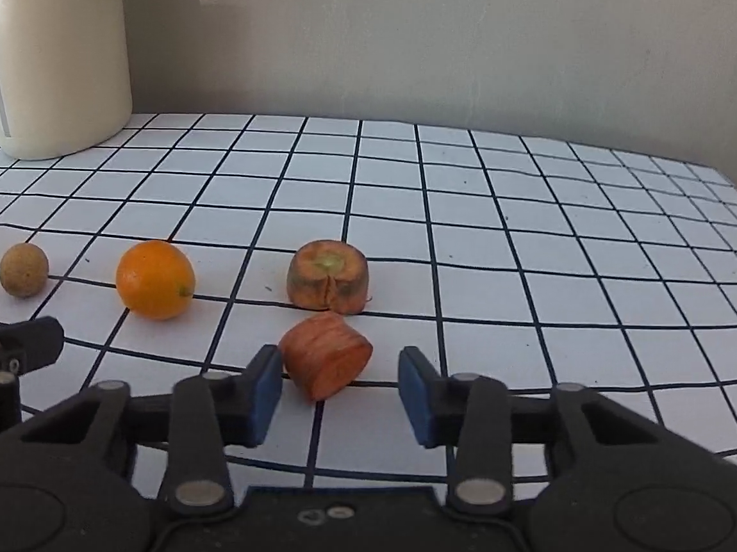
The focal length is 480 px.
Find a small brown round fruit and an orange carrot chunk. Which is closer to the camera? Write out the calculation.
Small brown round fruit: pixel (23, 270), depth ≈ 19.3 cm
Orange carrot chunk: pixel (325, 353), depth ≈ 15.7 cm
Comparison: 15.7 < 19.3
Closer: orange carrot chunk
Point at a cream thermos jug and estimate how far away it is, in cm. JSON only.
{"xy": [52, 0], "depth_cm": 26.9}
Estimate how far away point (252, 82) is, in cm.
42.2
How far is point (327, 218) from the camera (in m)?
0.27
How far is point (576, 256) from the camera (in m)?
0.25
